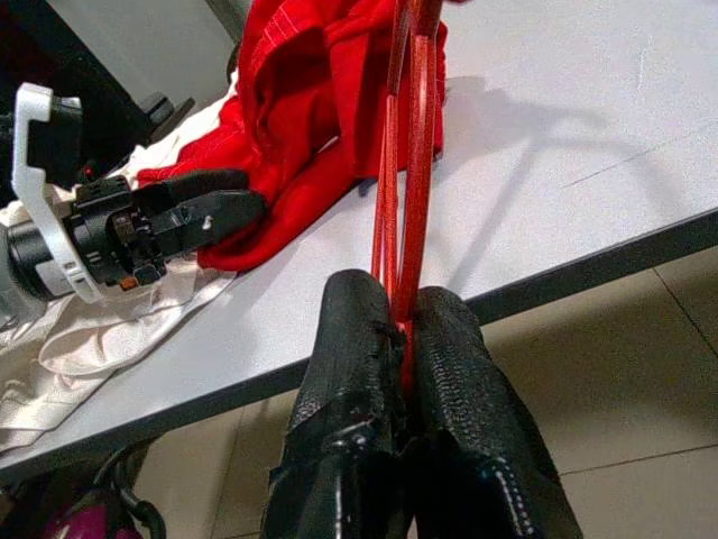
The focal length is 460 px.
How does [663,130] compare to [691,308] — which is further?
[691,308]

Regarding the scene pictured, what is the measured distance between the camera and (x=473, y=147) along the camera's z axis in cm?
25.5

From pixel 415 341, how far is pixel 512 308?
4.69 inches

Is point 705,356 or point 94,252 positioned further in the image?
point 705,356

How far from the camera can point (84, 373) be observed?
278 mm

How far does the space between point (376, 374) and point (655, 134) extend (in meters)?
0.198

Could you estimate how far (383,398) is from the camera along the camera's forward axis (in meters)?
0.059

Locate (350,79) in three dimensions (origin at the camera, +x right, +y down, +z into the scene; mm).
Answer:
(-6, -102, 242)

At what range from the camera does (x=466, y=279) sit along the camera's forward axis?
19.1cm

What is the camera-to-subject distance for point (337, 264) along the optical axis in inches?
9.66

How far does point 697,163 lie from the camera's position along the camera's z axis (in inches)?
6.78

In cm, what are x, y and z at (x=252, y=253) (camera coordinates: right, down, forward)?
(-6.8, -0.8, 28.0)

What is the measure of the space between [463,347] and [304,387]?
0.026m

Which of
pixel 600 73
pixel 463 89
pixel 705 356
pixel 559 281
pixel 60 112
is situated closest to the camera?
pixel 559 281

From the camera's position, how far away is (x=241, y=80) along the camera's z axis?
27.9 centimetres

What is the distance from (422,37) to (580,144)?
17.1 cm

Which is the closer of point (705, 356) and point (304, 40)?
point (304, 40)

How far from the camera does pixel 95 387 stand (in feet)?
0.936

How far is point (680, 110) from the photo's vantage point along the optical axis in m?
0.197

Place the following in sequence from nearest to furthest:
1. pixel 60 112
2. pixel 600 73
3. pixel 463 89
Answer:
pixel 60 112, pixel 600 73, pixel 463 89

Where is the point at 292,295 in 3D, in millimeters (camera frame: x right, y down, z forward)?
(-38, 16, 246)

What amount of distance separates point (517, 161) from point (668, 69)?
0.086 meters
